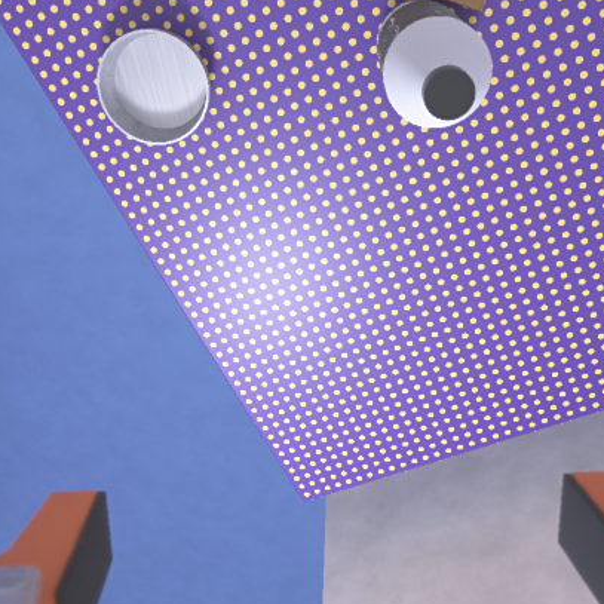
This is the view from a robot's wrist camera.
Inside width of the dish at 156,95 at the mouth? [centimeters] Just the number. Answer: 9.1
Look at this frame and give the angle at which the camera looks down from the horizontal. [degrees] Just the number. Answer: 61
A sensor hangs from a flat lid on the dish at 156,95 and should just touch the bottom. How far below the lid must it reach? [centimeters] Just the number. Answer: 2.7
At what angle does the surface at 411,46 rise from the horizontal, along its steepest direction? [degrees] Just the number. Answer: 60
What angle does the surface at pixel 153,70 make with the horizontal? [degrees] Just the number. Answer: 0
